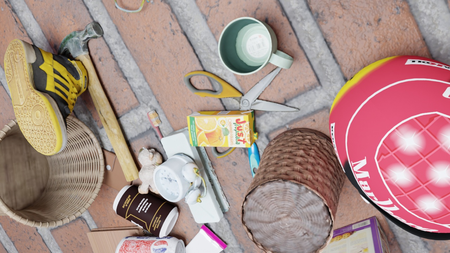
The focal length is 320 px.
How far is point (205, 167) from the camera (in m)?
0.62
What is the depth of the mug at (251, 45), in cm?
51.7
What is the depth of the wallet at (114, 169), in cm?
74.2
